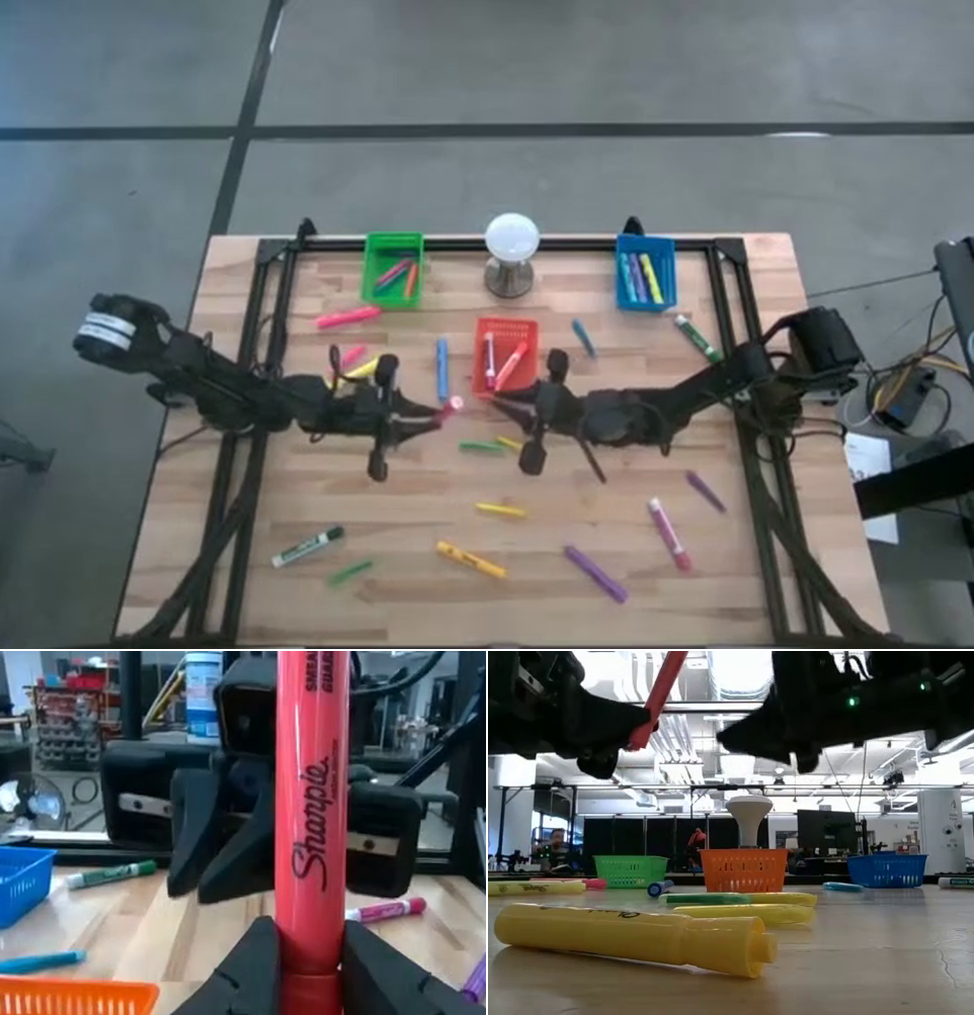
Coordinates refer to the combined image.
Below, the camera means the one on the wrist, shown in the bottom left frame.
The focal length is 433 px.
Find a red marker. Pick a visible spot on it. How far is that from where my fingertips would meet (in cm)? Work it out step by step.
Where the fingertips would meet: at (315, 939), depth ≈ 11.0 cm
Red marker: at (310, 847), depth ≈ 9.5 cm
Forward = object depth - fingertip depth = 9.5 - 11.0 = -1.5 cm
Right of the fingertips ≈ -0.2 cm
Down from the fingertips ≈ -2.3 cm
Total distance = √(forward² + right² + down²) = √((-1.5)² + (-0.2)² + (-2.3)²) = 2.8 cm
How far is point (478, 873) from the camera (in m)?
0.643
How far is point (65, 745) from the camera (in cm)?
459.7
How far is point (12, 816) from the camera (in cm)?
297.9
